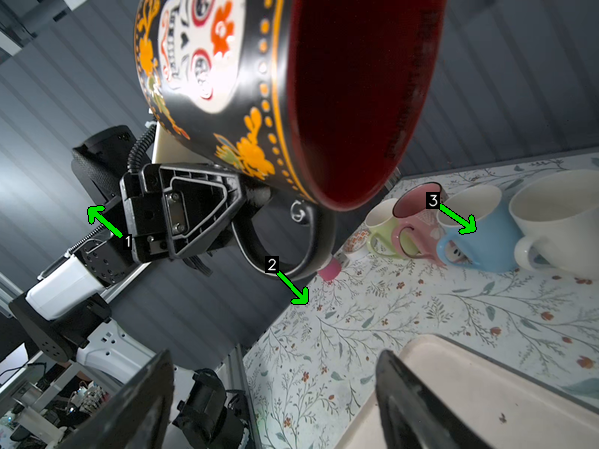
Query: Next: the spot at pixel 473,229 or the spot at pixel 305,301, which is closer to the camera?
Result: The spot at pixel 473,229, I think.
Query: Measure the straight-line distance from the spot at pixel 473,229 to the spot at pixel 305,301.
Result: ~446 mm
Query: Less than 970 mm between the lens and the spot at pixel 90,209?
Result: Yes
